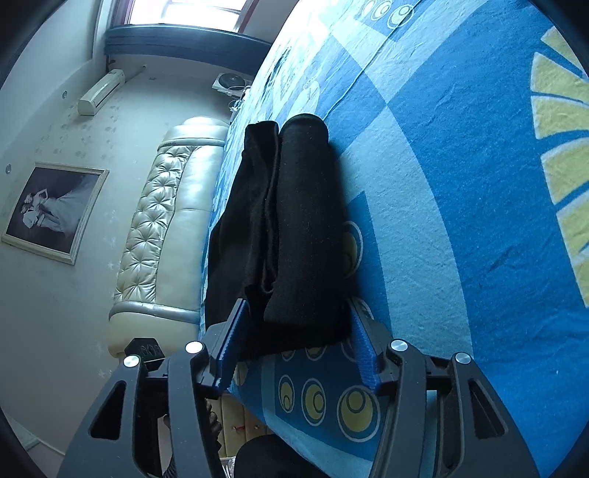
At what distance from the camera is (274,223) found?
0.128 metres

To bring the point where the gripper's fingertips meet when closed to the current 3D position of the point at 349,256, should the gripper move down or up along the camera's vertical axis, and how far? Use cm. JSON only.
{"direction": "up", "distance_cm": 3.0}

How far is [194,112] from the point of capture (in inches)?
76.43

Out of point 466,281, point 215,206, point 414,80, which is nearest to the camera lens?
point 466,281

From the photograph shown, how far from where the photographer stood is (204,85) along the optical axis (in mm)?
2133

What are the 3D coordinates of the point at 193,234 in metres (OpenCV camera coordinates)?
(-0.609, -0.069, 1.214)

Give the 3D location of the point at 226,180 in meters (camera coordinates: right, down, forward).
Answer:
(-0.341, -0.316, 1.007)

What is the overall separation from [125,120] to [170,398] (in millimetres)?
2721

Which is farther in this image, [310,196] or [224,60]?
[224,60]

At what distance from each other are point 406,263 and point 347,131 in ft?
0.373

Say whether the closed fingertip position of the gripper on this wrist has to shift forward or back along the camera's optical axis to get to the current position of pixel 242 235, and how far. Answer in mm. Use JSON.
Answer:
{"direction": "forward", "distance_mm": 86}

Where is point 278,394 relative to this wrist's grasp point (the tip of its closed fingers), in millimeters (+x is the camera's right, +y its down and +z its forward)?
(-19, 105, 54)

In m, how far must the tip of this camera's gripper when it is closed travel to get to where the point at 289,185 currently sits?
0.073

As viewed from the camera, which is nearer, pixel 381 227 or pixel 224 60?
pixel 381 227

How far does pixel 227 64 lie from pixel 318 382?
10.546ft

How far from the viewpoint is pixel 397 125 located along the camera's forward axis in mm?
108

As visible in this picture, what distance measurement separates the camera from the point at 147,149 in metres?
1.583

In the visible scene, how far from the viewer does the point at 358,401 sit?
0.331ft

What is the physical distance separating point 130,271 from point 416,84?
142.7 centimetres

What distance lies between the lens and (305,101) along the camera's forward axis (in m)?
0.248

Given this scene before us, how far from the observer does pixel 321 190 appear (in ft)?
0.418

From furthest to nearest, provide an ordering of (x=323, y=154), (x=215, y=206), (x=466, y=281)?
(x=215, y=206), (x=323, y=154), (x=466, y=281)

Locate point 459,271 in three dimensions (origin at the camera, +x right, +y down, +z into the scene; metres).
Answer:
(0.062, 0.009, 0.070)

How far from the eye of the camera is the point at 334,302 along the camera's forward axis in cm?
10.4

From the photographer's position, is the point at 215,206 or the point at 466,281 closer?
the point at 466,281

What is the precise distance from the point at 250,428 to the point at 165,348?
0.655 metres

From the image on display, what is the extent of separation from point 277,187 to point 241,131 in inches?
39.14
